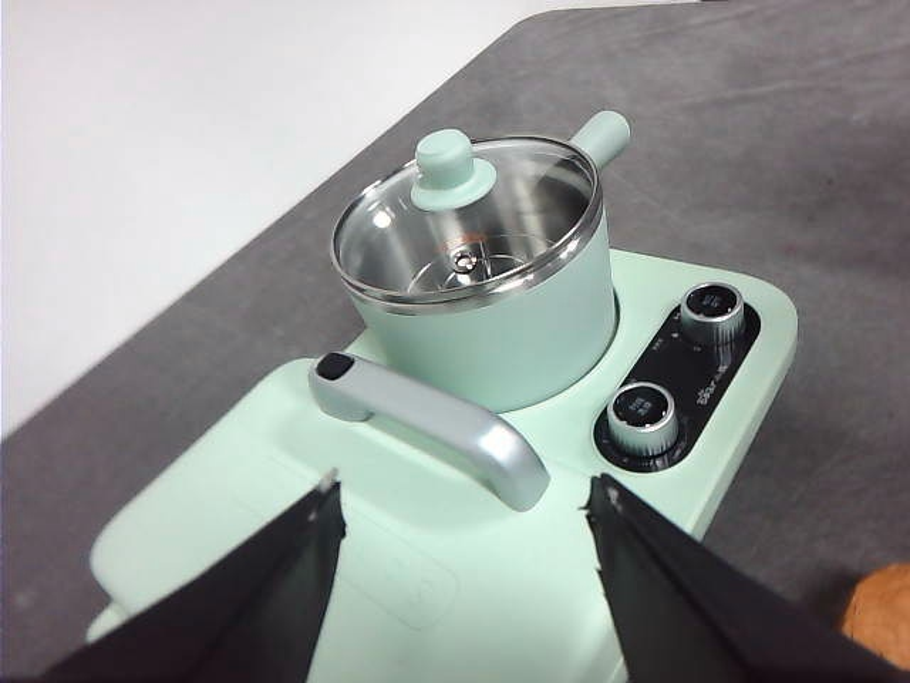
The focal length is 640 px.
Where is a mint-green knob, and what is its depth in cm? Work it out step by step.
Location: (452, 178)
Opposite edges: (453, 130), (453, 208)
Span in the image = 208 - 130 = 78 px
Real span ≈ 4.2 cm
Depth = focal length * real span / span in the image = 640 * 4.2 / 78 = 34.5 cm
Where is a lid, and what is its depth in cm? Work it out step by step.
Location: (475, 221)
Opposite edges: (336, 231), (600, 203)
Span in the image = sqrt((600 - 336)^2 + (231 - 203)^2) = 265 px
Real span ≈ 15.5 cm
Depth = focal length * real span / span in the image = 640 * 15.5 / 265 = 37.4 cm
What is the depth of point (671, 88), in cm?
71.3
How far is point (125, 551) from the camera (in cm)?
33.5
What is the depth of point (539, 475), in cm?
28.1
